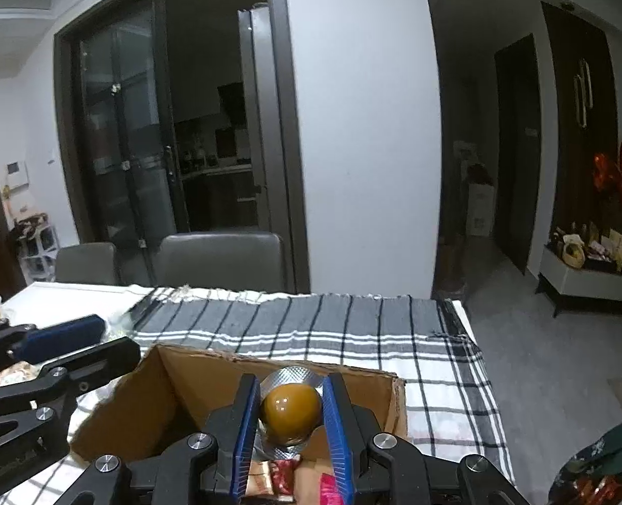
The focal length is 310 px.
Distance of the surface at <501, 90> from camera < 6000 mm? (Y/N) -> Y
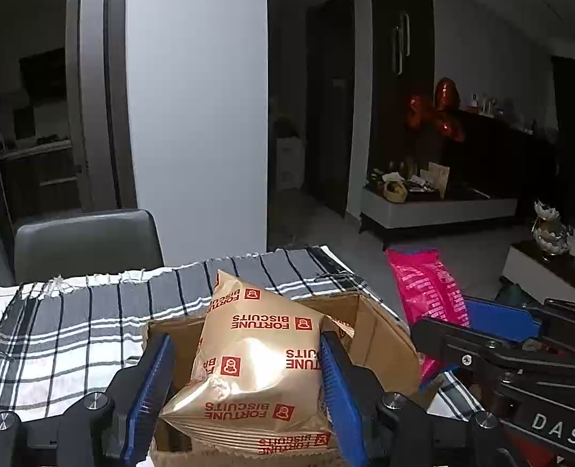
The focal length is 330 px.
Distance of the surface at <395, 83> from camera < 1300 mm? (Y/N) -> N
